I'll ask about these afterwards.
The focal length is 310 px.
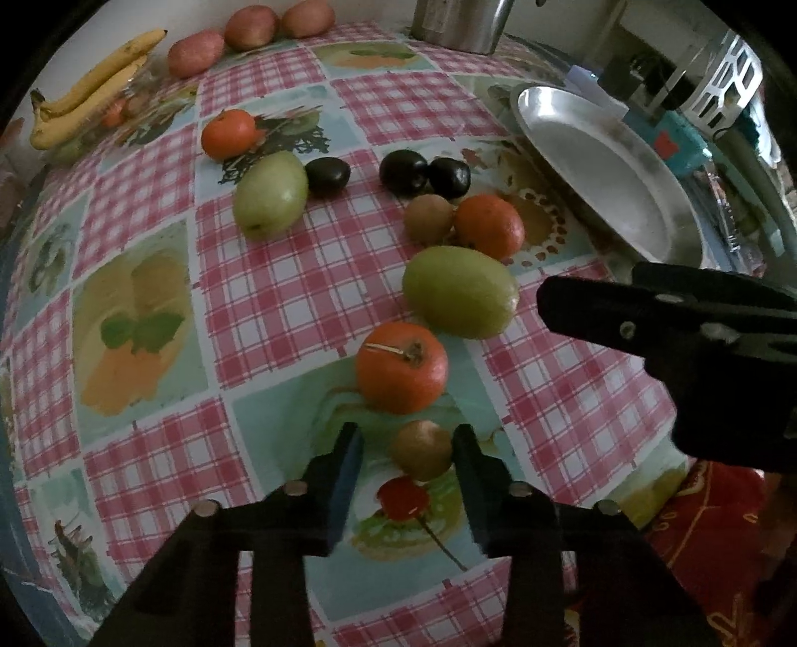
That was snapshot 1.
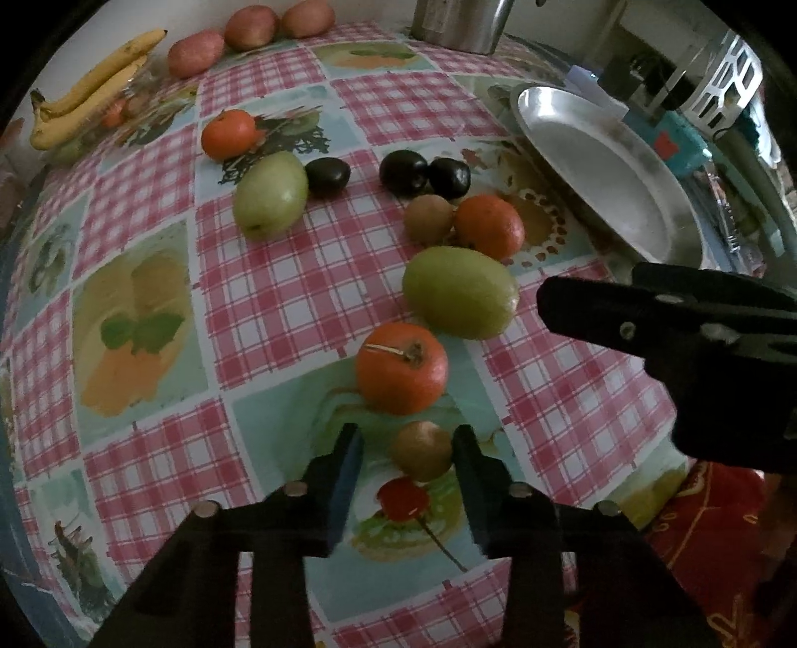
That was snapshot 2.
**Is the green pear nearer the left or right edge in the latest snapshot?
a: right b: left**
b

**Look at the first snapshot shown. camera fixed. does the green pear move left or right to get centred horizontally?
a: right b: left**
a

